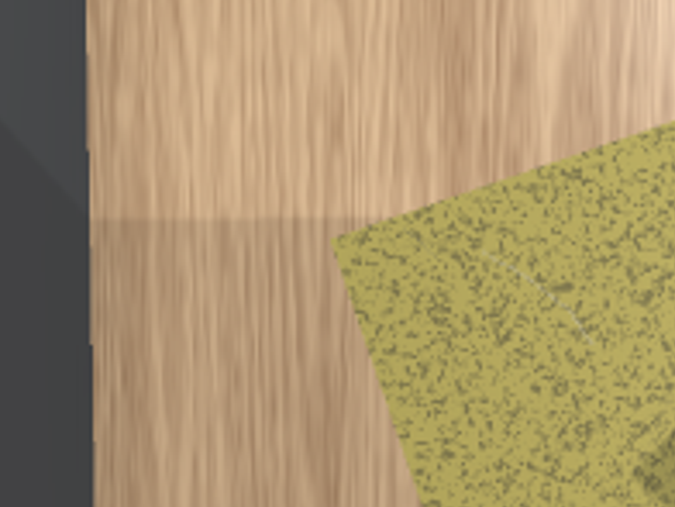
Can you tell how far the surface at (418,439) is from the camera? 306 mm or so.
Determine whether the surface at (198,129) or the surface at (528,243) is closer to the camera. It looks like the surface at (528,243) is nearer.
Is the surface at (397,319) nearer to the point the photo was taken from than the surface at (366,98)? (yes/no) Yes
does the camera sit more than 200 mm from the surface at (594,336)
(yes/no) Yes
